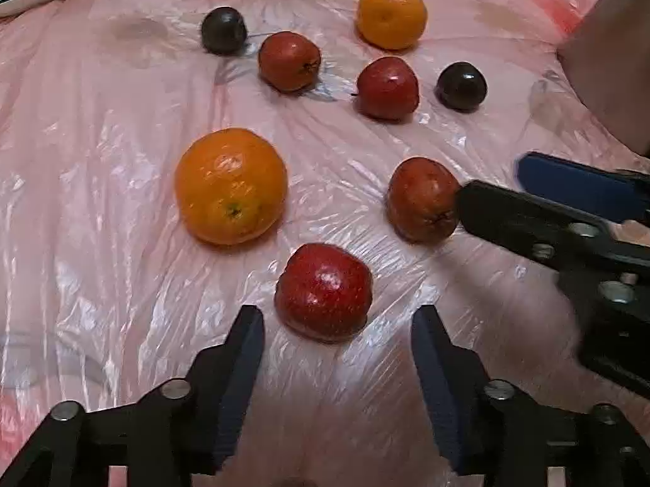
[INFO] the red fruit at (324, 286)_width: 3.2cm
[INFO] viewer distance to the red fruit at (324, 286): 12.4cm
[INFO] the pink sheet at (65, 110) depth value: 15.4cm
